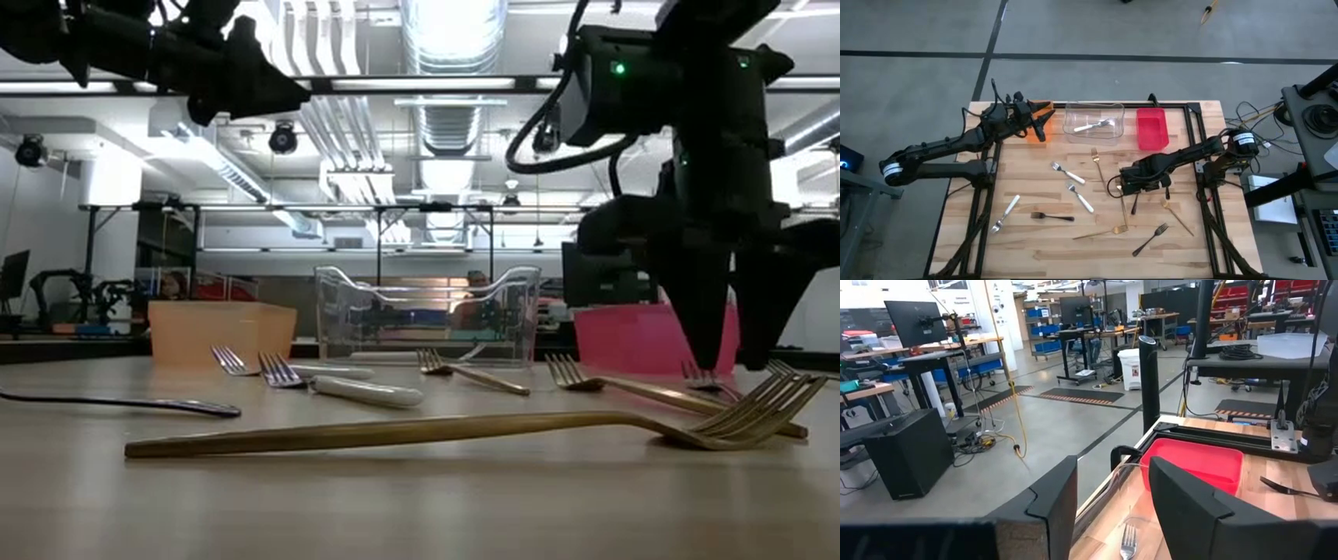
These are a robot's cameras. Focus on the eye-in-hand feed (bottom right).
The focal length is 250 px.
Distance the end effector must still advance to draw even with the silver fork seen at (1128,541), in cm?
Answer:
22.8
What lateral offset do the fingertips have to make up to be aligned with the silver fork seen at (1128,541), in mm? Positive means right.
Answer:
50
